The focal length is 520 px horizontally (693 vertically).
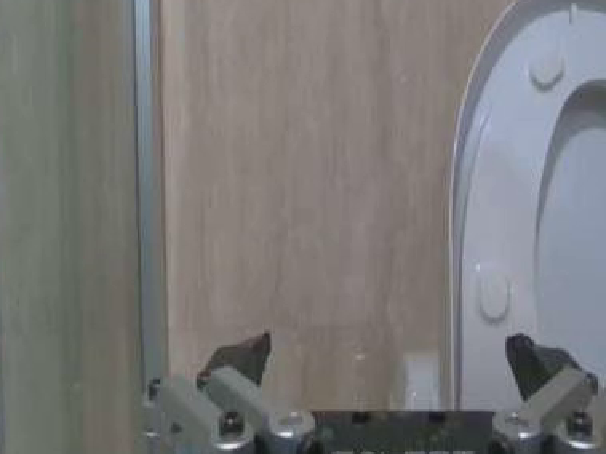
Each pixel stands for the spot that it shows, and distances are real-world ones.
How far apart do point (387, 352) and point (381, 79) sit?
0.351m

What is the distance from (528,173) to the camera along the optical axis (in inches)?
21.39

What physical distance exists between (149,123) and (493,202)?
567 mm

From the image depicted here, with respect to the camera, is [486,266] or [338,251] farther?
[338,251]

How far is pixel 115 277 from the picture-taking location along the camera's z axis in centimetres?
81.6

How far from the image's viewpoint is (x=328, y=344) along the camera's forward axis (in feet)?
2.952

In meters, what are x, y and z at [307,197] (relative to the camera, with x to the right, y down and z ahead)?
(0.011, -0.038, 0.886)

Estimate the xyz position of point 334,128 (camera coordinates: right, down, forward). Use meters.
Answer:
(0.056, -0.125, 0.874)

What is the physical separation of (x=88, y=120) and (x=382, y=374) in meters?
0.545

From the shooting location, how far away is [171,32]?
2.877 feet

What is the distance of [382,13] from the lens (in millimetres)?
853

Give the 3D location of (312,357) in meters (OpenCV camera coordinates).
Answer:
(0.020, 0.167, 0.905)

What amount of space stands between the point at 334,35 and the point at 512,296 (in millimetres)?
483

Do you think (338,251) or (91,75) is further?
(338,251)

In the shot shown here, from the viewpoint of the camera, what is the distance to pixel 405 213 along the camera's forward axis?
868mm

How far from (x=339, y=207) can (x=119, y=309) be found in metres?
0.360

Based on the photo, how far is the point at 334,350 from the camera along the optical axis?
898 millimetres

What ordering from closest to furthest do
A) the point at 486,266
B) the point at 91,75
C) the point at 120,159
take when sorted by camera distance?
the point at 486,266 → the point at 91,75 → the point at 120,159

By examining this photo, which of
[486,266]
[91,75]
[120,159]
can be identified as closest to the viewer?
[486,266]

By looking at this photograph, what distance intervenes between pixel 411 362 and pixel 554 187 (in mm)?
295

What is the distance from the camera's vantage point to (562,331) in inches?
22.38

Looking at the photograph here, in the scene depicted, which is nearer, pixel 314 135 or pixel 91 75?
pixel 91 75

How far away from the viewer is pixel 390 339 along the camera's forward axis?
0.884 metres
